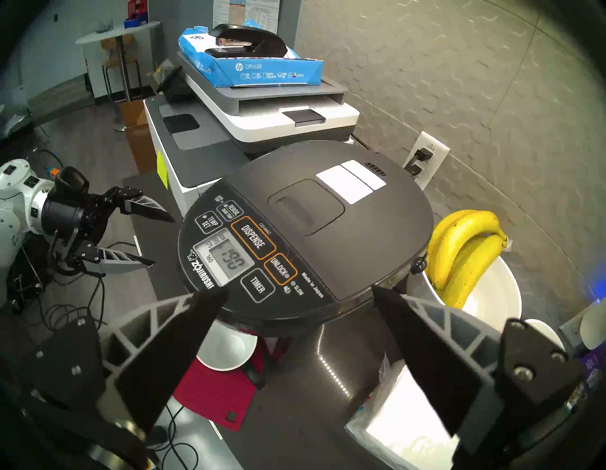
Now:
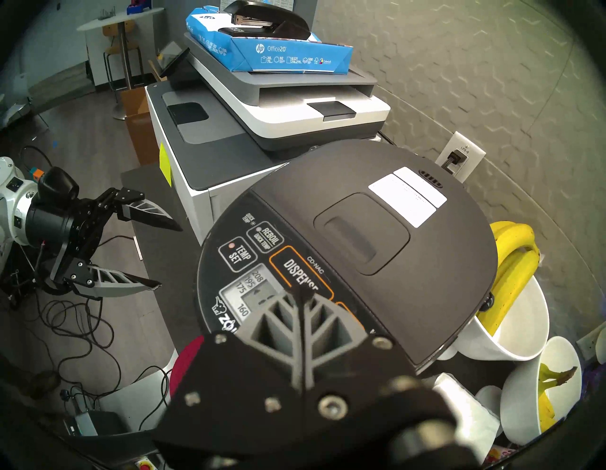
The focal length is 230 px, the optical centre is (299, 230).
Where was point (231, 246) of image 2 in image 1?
[204, 217]
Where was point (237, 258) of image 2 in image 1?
[208, 224]
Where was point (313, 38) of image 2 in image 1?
[289, 54]
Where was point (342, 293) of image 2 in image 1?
[282, 247]
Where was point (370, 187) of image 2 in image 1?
[318, 175]
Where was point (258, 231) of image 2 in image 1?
[225, 207]
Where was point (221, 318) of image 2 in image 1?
[193, 263]
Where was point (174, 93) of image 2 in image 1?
[169, 106]
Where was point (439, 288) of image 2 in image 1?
[365, 248]
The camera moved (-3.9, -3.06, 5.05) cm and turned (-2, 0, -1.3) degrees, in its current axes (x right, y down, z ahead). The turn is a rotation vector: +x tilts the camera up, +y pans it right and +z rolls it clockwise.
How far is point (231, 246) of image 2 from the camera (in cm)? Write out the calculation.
In image 1: (204, 217)
Lens distortion: small
Without the rotation = (204, 217) rotated by (2, 0, 1.3) degrees = (204, 207)
Shift in y = 207 - 246 = -39 px
Pixels from centre = 207 - 230 = -23 px
Depth = (focal length * move down - pixels from centre * move ahead) / shift = (230 * (-3.06) - (-23) * 5.05) / (-39) = (-703.8 - (-116.15)) / (-39) = -587.65 / (-39) = 15.1 cm
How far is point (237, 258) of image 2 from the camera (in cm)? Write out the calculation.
In image 1: (208, 224)
Lens distortion: small
Without the rotation = (208, 224) rotated by (2, 0, 1.3) degrees = (208, 214)
Shift in y = 214 - 258 = -44 px
Pixels from centre = 214 - 230 = -16 px
Depth = (focal length * move down - pixels from centre * move ahead) / shift = (230 * (-3.06) - (-16) * 5.05) / (-44) = (-703.8 - (-80.8)) / (-44) = -623 / (-44) = 14.2 cm
